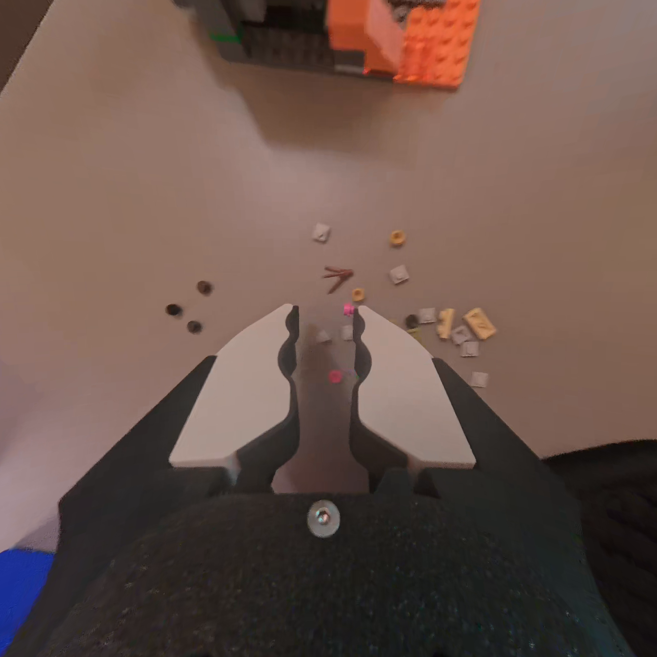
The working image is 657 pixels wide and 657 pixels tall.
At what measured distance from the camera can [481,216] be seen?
14.7 centimetres

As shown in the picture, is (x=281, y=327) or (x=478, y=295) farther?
(x=478, y=295)

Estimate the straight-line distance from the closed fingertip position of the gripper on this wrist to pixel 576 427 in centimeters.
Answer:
15.3

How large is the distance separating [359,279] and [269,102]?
0.110 m

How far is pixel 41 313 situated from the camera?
0.185 m

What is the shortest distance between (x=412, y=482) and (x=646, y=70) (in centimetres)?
21.7

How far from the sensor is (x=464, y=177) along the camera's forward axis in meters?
0.146

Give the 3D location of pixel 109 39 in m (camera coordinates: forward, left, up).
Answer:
(0.160, 0.127, 0.168)

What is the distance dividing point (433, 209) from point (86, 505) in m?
0.173

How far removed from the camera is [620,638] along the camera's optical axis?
1.61 inches

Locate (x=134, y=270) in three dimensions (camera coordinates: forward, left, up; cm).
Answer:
(17.4, 12.2, 3.7)

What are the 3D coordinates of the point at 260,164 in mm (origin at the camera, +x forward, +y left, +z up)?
(158, 39, 94)

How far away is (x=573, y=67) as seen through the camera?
0.135 m

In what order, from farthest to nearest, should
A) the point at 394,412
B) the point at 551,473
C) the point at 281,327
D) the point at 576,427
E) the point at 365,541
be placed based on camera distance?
the point at 576,427 → the point at 551,473 → the point at 281,327 → the point at 394,412 → the point at 365,541

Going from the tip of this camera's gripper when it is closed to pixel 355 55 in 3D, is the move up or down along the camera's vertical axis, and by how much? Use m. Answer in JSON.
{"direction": "up", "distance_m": 0.123}

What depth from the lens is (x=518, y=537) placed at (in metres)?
0.051

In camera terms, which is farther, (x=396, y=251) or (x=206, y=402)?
(x=396, y=251)

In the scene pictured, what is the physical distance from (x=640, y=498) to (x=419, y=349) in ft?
0.480

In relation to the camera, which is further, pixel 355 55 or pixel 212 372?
pixel 355 55

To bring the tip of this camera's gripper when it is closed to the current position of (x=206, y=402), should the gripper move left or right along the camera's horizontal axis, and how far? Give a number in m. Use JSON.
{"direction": "left", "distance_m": 0.032}

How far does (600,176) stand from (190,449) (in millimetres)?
212

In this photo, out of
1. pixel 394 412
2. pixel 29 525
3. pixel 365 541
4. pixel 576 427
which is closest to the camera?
pixel 365 541

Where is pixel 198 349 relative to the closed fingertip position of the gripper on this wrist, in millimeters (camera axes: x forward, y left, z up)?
(31, 81, -23)

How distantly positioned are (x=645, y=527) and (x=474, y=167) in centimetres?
19.9

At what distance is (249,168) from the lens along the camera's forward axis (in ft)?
0.523

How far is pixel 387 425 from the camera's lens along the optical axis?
0.071 m

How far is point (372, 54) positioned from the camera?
131 mm
